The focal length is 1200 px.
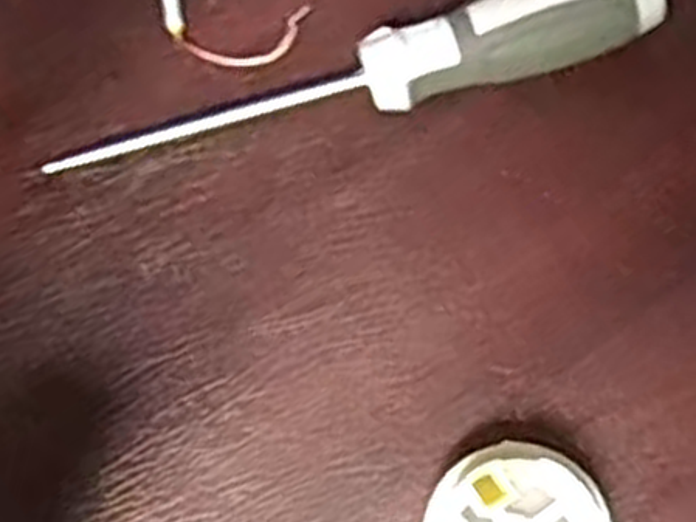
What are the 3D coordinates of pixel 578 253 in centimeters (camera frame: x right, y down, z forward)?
(6.6, -0.2, 34.0)

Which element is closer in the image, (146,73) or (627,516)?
(627,516)

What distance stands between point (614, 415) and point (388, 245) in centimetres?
7.9

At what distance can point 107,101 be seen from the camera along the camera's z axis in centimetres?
35.7

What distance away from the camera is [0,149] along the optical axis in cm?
35.5

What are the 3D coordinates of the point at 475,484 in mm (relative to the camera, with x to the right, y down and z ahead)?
(33, 57, 311)

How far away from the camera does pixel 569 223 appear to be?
1.120 ft

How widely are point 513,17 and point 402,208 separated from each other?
0.205 feet

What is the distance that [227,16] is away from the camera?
357 millimetres

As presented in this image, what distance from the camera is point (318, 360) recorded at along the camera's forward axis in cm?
33.8

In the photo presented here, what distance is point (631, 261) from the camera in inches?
13.35

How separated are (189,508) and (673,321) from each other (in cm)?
14.3

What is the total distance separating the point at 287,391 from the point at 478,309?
2.28 inches

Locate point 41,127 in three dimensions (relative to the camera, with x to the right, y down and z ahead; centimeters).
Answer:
(-8.9, -3.9, 35.6)

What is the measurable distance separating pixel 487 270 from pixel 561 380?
0.122 ft

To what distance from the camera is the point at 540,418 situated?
331 millimetres

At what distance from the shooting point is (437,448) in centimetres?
33.1

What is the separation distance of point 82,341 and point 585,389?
140 mm

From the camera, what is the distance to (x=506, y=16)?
12.97 inches
